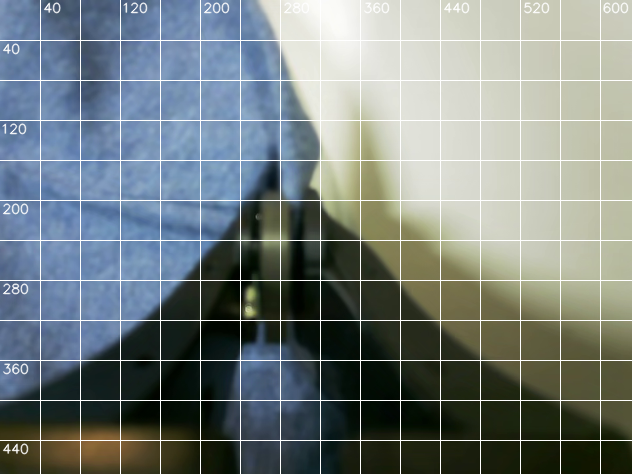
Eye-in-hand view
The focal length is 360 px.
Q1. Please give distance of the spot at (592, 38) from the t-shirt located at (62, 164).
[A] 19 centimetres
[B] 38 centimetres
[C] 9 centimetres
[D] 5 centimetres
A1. [A] 19 centimetres

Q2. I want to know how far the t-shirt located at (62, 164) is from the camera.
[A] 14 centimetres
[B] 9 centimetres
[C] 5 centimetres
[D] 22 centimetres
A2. [A] 14 centimetres

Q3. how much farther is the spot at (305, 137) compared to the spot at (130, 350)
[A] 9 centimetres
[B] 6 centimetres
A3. [B] 6 centimetres

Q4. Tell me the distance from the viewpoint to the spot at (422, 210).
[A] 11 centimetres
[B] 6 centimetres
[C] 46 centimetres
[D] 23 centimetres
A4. [A] 11 centimetres

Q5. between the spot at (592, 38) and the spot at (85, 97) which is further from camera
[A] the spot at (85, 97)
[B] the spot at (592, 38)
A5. [A] the spot at (85, 97)

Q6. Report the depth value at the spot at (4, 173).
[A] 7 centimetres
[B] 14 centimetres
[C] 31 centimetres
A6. [B] 14 centimetres

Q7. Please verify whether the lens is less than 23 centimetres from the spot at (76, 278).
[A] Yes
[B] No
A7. [A] Yes

